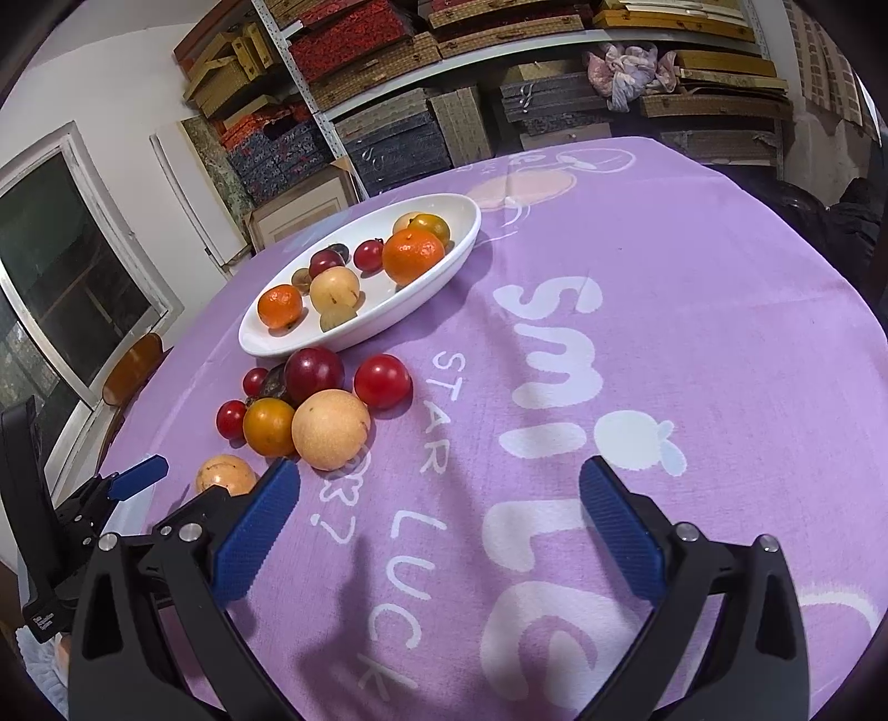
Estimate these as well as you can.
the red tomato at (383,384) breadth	3.1cm
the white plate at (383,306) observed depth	20.8cm
